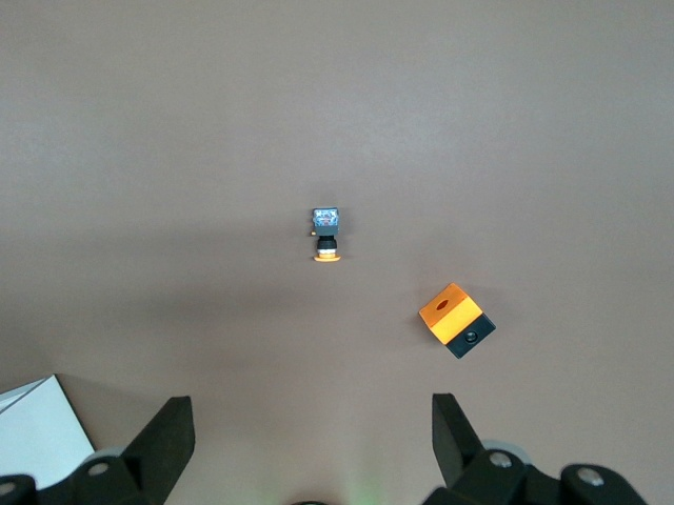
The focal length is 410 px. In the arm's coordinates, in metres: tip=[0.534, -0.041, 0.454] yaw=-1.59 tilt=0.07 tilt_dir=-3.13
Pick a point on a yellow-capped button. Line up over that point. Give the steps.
Yellow-capped button: at (329, 233)
Spot straight below the gripper: (328, 241)
Gap right in the image ≈ 0.002 m
Gap up in the image ≈ 0.012 m
Image right, in the arm's axes = (cos(yaw), sin(yaw)) = (cos(-1.59), sin(-1.59)) = (-0.019, -1.000)
Image up, in the arm's axes = (-sin(yaw), cos(yaw)) = (1.000, -0.019)
Move = gap right × image right + gap up × image up = 0.002 × (-0.019, -1.000) + 0.012 × (1.000, -0.019) = (0.012, -0.002) m
Goal = tip + move = (0.534, -0.041) + (0.012, -0.002) = (0.546, -0.043) m
Length of the move = √(0.012² + (-0.002)²) = 0.012 m
Already lined up (within 0.02 m)? 0.012 < 0.02, so yes
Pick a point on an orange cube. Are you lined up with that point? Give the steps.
Orange cube: at (455, 319)
Spot straight below the gripper: (328, 241)
Gap right in the image ≈ 0.175 m
Gap up in the image ≈ -0.107 m
Image right, in the arm's axes = (cos(yaw), sin(yaw)) = (cos(-1.59), sin(-1.59)) = (-0.019, -1.000)
Image up, in the arm's axes = (-sin(yaw), cos(yaw)) = (1.000, -0.019)
Move = gap right × image right + gap up × image up = 0.175 × (-0.019, -1.000) + (-0.107) × (1.000, -0.019) = (-0.110, -0.173) m
Goal = tip + move = (0.534, -0.041) + (-0.110, -0.173) = (0.424, -0.214) m
Length of the move = √((-0.110)² + (-0.173)²) = 0.205 m
Lined up (within 0.02 m)? 0.205 ≥ 0.02, so no
